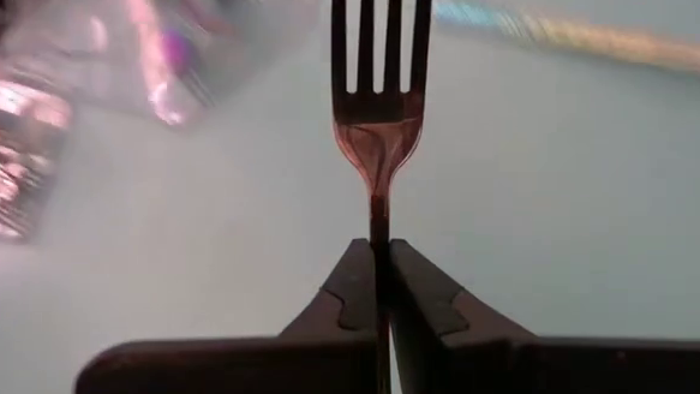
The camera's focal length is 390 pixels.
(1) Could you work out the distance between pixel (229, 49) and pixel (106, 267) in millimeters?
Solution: 183 mm
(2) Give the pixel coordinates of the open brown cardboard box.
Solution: No open brown cardboard box in this image
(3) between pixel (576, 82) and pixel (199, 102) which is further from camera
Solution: Pixel (199, 102)
